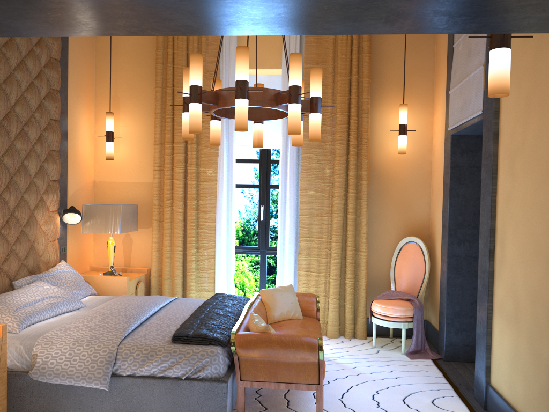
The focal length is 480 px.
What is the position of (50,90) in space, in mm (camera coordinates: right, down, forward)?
(-2135, -1197, 4533)

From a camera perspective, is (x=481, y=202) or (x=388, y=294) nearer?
(x=481, y=202)

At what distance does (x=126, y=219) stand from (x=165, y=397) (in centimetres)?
242

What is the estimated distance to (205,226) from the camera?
538cm

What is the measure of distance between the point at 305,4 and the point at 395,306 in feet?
12.3

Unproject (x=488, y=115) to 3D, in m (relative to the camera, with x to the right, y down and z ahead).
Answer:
(1.59, -0.75, 3.54)

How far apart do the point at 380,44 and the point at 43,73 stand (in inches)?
137

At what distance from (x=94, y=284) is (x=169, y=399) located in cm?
226

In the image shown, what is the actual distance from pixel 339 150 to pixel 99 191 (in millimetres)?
2844

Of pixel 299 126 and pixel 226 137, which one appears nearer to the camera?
pixel 299 126

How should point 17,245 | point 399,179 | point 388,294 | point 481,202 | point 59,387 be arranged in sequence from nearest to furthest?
point 59,387
point 481,202
point 17,245
point 388,294
point 399,179

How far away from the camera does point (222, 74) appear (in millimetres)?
5325

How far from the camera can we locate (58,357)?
3.08 meters

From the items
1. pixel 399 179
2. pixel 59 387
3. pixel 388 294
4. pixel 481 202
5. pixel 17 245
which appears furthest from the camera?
pixel 399 179

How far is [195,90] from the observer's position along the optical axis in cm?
320

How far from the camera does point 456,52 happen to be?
14.4 ft

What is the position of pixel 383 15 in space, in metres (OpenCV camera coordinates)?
(0.35, -0.65, 1.55)

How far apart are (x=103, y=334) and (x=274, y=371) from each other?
47.4 inches

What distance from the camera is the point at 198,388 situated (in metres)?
3.05

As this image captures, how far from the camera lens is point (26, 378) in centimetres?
313

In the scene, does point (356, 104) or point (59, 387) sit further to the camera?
point (356, 104)

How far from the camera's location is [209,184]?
17.5 feet

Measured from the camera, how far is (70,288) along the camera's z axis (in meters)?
4.33
